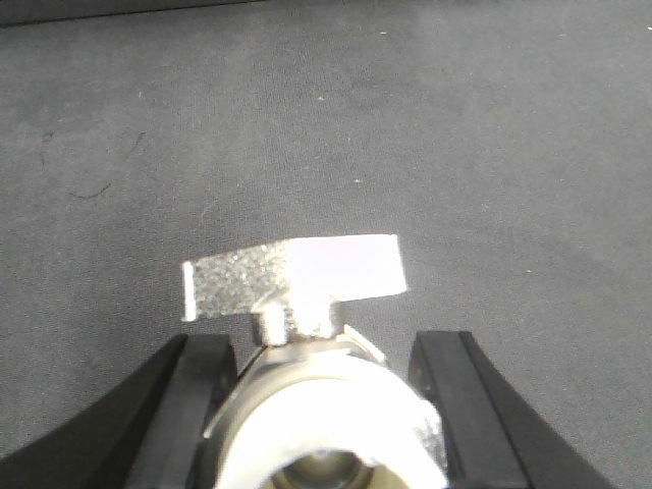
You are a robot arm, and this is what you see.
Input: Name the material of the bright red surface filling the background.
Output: The background surface is dark grey, not red; its material is unclear.
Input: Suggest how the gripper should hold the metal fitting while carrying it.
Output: Firmly, by its body from both sides.
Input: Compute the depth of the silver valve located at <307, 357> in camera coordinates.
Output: 97 mm
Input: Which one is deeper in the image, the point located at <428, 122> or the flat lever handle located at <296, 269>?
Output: The point located at <428, 122>
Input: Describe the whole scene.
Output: Two black gripper fingers are at the bottom of the view, on either side of a shiny metal fitting with a flat, light-coloured handle. Behind it is a plain dark grey surface with a few small specks and thread-like marks.
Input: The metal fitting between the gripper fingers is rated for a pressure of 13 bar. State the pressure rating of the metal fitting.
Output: The metal fitting is rated for 13 bar.
